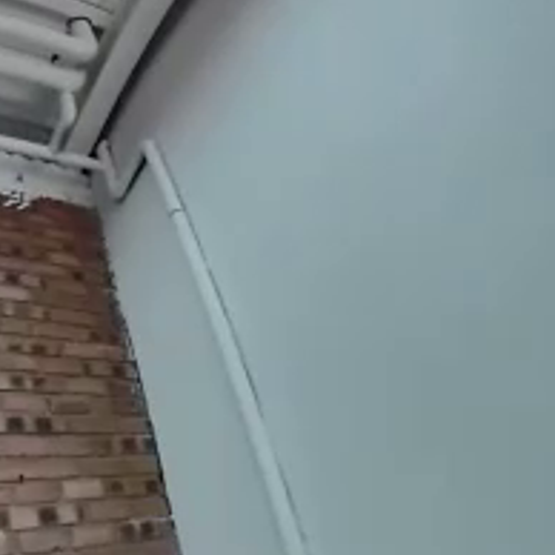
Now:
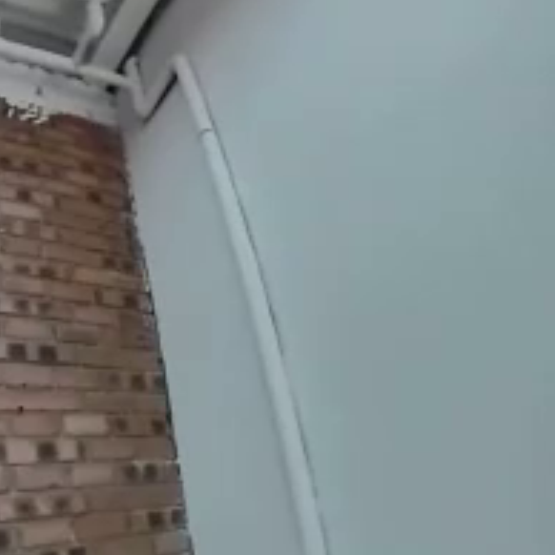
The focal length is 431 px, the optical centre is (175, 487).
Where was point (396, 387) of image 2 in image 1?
[365, 432]
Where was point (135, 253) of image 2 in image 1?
[119, 325]
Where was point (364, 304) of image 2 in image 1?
[329, 359]
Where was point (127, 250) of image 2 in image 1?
[111, 323]
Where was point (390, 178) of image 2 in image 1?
[342, 243]
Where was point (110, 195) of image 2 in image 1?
[91, 273]
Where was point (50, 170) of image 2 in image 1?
[35, 253]
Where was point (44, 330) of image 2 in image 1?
[39, 403]
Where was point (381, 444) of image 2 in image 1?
[357, 485]
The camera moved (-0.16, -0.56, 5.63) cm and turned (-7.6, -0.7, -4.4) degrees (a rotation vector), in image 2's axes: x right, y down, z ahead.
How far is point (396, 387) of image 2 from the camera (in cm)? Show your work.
In image 1: (365, 432)
Lens distortion: too large to triangulate
Depth ≈ 59.7 cm
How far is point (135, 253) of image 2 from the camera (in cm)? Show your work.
In image 1: (119, 325)
Lens distortion: too large to triangulate
Depth ≈ 116.6 cm
